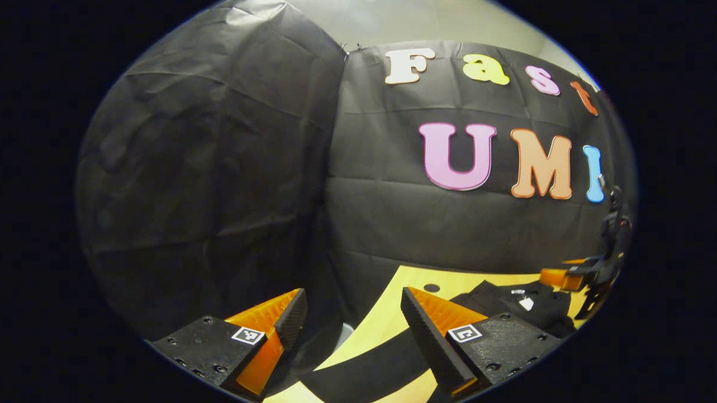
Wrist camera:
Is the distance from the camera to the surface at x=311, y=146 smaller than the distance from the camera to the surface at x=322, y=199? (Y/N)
Y
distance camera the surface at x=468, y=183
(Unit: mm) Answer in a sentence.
The estimated depth of the surface at x=468, y=183 from the camera is 615 mm.
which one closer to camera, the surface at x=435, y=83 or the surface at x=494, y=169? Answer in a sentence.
Of the surface at x=435, y=83 and the surface at x=494, y=169, the one in front from the camera's view is the surface at x=494, y=169.
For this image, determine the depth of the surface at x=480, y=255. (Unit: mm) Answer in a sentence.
The scene depth at the surface at x=480, y=255 is 597 mm.
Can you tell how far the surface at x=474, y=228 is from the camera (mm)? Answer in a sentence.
From where the picture was taken, the surface at x=474, y=228 is about 605 mm away.
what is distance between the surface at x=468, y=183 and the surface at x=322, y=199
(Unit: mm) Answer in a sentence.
The surface at x=322, y=199 lies at a distance from the surface at x=468, y=183 of about 605 mm.
